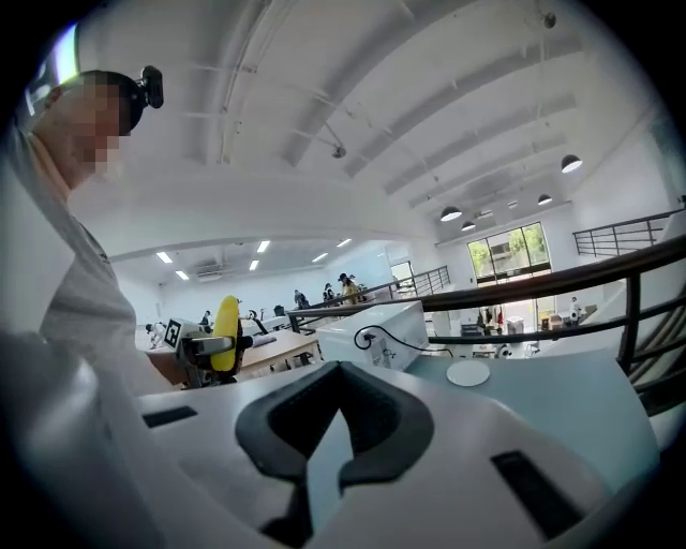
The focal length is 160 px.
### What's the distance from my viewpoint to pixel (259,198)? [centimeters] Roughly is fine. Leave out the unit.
222

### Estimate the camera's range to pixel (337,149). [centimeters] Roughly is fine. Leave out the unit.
172

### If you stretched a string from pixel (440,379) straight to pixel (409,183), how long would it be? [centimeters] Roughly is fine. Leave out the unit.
465

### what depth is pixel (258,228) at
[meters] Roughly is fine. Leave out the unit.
2.15

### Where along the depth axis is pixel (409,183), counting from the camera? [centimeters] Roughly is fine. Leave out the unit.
380

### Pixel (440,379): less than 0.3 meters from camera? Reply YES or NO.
NO

